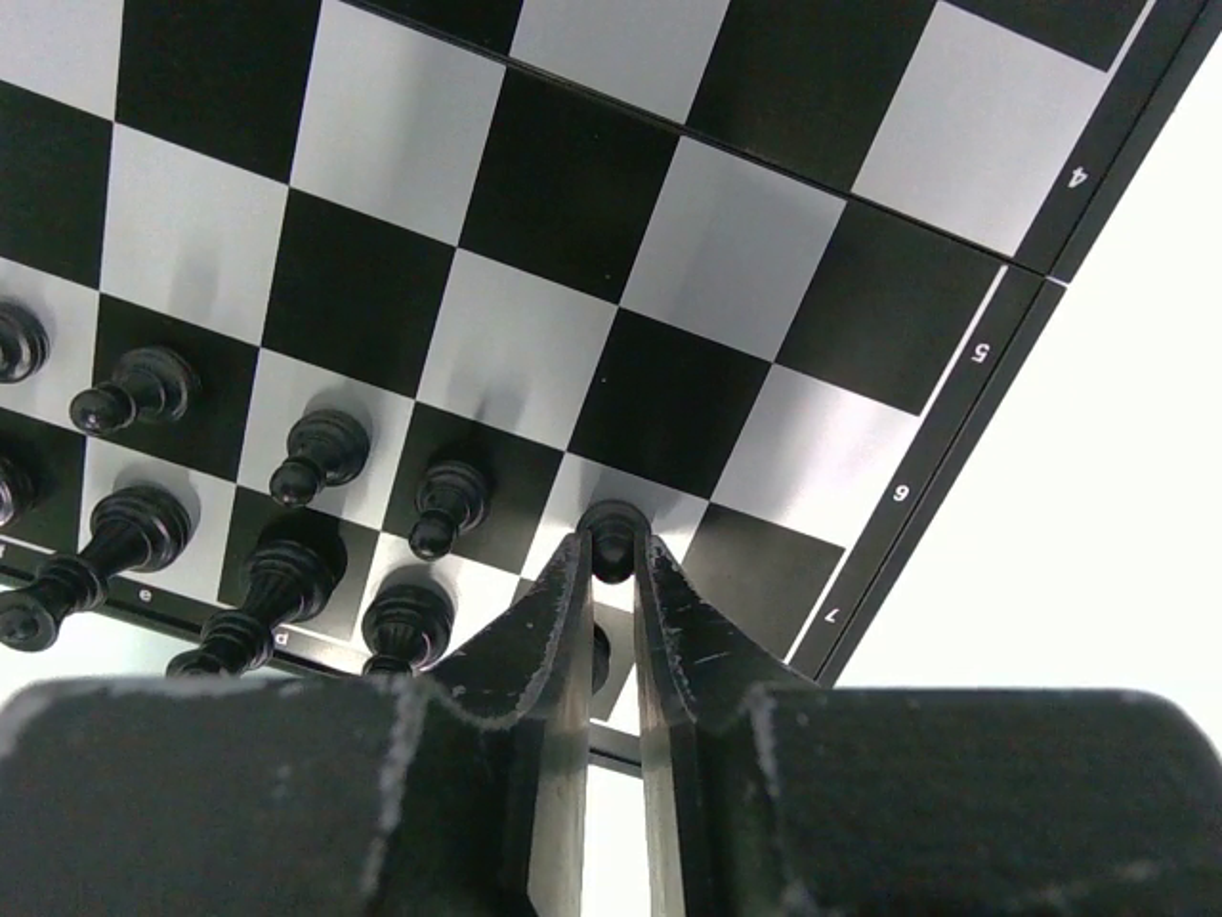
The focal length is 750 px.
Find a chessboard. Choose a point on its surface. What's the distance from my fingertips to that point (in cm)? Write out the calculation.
Where the fingertips would meet: pixel (613, 547), depth ≈ 14.9 cm
Chessboard: pixel (722, 266), depth ≈ 13.5 cm
Ahead = object depth − fingertip depth = 13.5 − 14.9 = -1.4 cm
Right of the fingertips ≈ 2.0 cm
Down from the fingertips ≈ -5.2 cm
Distance = √(ahead² + right² + down²) = √((-1.4)² + 2.0² + (-5.2)²) = 5.7 cm
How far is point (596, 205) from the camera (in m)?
0.131
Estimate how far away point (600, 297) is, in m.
0.138
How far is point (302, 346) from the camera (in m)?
0.143
